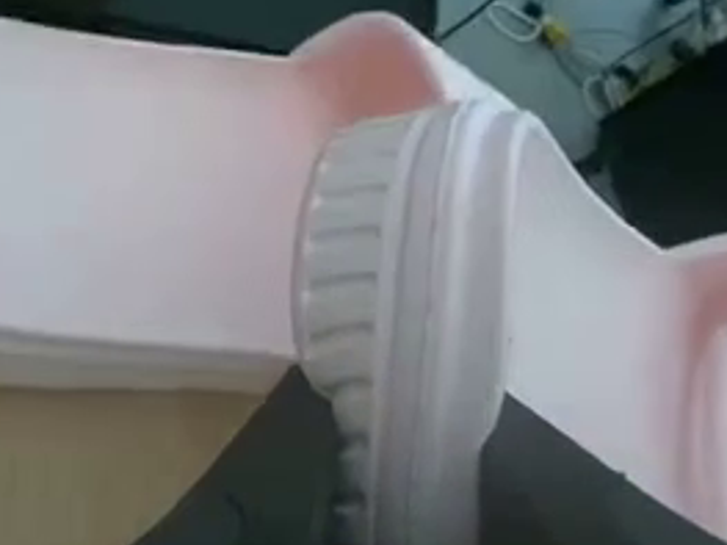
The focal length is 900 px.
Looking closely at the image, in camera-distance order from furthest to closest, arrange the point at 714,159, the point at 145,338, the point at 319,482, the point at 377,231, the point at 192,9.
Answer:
1. the point at 714,159
2. the point at 192,9
3. the point at 145,338
4. the point at 377,231
5. the point at 319,482

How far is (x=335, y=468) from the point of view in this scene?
3.29 inches

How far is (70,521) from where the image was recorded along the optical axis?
0.33 m

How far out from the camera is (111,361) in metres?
0.17

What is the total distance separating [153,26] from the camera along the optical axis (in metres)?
0.22

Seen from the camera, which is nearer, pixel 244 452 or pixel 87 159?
pixel 244 452

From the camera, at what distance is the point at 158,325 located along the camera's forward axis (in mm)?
184

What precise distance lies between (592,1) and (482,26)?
22.35 inches

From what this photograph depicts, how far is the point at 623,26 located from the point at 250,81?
9.160ft

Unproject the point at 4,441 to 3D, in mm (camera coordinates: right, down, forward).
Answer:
(-132, 62, 323)

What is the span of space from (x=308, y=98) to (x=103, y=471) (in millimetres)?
184

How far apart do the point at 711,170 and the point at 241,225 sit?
2.51m

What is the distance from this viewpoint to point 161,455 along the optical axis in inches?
14.16

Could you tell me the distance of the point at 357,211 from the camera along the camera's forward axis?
0.10m

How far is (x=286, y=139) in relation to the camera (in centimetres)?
23.1

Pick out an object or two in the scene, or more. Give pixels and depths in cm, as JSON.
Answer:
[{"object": "flat pink slide", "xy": [62, 225], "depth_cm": 17.6}]

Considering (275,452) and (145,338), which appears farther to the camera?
(145,338)

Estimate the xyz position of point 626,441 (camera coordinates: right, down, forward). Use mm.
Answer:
(48, 31, 170)
